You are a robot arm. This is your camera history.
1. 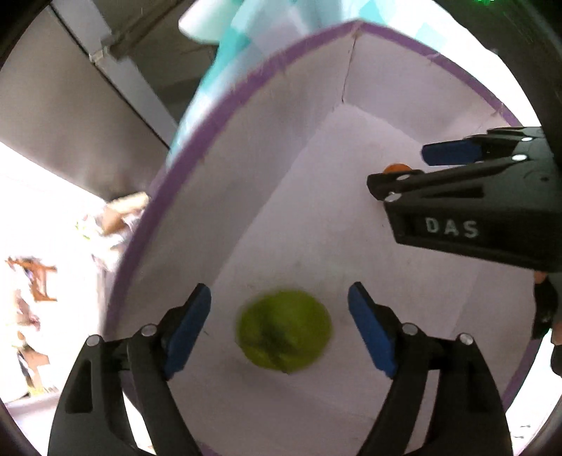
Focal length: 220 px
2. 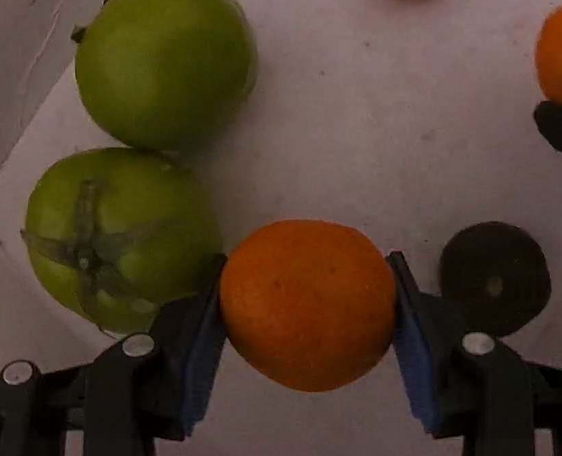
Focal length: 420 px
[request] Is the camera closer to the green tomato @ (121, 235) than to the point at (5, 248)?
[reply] Yep
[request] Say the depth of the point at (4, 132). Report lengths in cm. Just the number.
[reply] 15.7
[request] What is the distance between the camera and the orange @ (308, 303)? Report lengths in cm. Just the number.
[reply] 9.0
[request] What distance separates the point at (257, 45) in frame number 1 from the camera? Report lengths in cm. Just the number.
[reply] 12.2
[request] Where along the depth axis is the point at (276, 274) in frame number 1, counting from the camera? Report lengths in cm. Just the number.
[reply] 19.5
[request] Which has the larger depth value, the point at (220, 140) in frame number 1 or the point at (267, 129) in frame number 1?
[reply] point at (267, 129) in frame number 1
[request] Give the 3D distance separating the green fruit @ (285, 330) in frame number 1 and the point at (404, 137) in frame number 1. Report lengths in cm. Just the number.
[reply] 24.2
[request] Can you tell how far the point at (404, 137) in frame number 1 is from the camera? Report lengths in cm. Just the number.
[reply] 21.0
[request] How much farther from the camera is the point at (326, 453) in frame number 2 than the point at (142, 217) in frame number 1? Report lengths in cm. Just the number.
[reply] 7.5
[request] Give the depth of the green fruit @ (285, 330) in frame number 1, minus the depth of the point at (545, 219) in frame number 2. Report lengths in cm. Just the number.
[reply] -2.1
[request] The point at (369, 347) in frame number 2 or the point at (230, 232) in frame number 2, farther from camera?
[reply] point at (230, 232) in frame number 2
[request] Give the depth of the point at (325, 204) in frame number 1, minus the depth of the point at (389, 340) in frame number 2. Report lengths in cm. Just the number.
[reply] 10.6
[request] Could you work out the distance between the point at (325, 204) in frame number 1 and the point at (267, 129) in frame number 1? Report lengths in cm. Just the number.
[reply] 9.2
